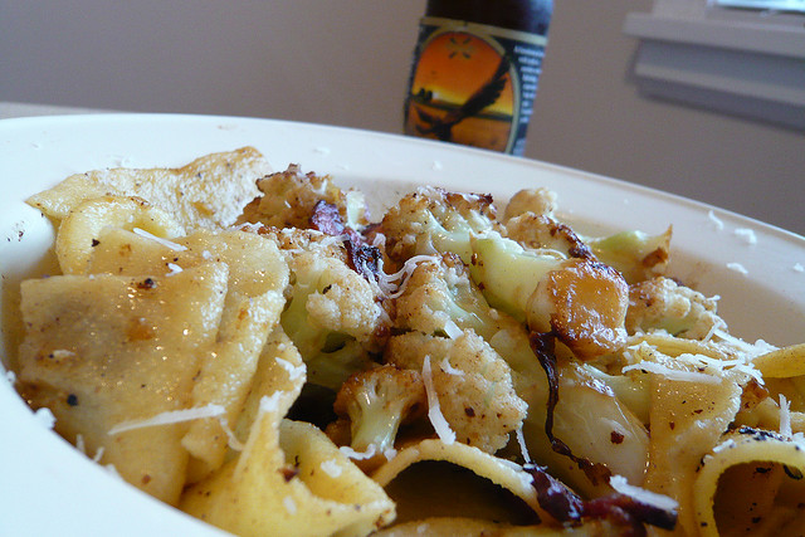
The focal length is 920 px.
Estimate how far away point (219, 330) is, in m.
0.197
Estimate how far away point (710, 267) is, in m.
0.351
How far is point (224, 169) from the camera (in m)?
0.308
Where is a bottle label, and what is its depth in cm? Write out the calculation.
Location: (473, 84)
Opposite edges: (409, 83), (536, 86)
Size in the image = √((536 − 409)² + (86 − 83)²) = 127 px
Real size ≈ 6.1 cm
Distance = focal length × real size ÷ size in the image = 920 × 6.1 ÷ 127 = 44.2 cm
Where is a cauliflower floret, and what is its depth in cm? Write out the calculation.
Location: (554, 293)
Opposite edges: (473, 253), (625, 331)
Size in the image = √((625 − 473)² + (331 − 253)²) = 171 px
Real size ≈ 4.2 cm
Distance = focal length × real size ÷ size in the image = 920 × 4.2 ÷ 171 = 22.6 cm
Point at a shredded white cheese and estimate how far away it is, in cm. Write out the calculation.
Location: (169, 418)
Opposite edges: (108, 430), (223, 408)
Size in the image = √((223 − 108)² + (430 − 408)²) = 117 px
Real size ≈ 2.3 cm
Distance = focal length × real size ÷ size in the image = 920 × 2.3 ÷ 117 = 18.1 cm
